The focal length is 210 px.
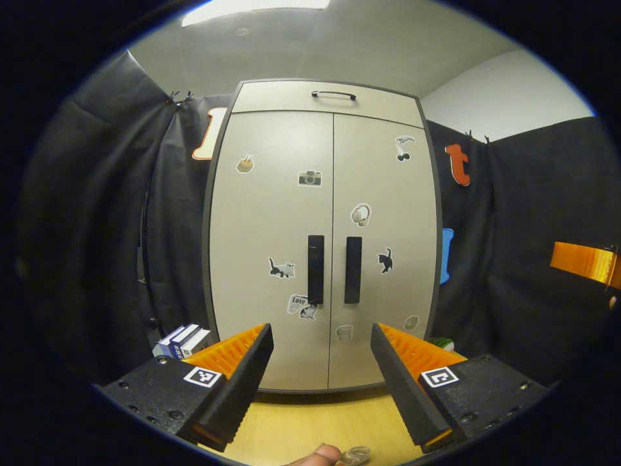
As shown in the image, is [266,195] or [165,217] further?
[165,217]

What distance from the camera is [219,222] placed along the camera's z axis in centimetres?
38.2

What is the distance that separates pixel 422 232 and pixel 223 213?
1.388ft

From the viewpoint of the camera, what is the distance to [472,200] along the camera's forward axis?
0.799 metres

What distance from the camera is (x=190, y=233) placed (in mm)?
693

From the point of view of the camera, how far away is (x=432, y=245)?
0.401 m

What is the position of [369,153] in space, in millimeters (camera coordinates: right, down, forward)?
(126, -197, 406)

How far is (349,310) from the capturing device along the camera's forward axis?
390 millimetres

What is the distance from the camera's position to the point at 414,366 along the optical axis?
7.7cm

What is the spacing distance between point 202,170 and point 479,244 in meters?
1.319

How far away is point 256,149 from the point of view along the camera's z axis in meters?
0.393

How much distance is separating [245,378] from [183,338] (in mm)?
560

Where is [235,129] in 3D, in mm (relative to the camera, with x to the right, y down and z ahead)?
(-173, -267, 394)

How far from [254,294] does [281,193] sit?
0.231 meters

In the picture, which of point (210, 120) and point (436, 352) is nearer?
point (436, 352)

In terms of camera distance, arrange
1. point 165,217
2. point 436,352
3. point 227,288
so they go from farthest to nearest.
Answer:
point 165,217
point 227,288
point 436,352

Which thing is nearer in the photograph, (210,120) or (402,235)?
(402,235)

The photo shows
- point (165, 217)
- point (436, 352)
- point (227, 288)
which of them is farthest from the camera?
point (165, 217)

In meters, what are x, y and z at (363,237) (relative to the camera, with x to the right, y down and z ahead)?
(0.105, 0.011, 0.398)

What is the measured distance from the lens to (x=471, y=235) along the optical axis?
2.607 feet

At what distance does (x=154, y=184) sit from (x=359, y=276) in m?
0.833

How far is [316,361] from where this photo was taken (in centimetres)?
38.1

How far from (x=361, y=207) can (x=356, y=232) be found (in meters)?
0.059
